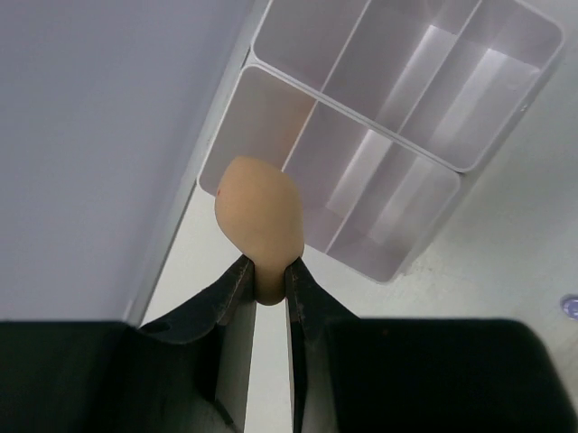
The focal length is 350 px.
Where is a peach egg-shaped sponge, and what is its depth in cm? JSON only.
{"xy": [259, 221], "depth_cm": 12.6}
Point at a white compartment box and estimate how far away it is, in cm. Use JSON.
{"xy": [271, 117], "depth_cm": 27.0}
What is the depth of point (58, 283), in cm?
40.1
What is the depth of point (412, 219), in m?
0.307
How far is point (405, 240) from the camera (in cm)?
31.3
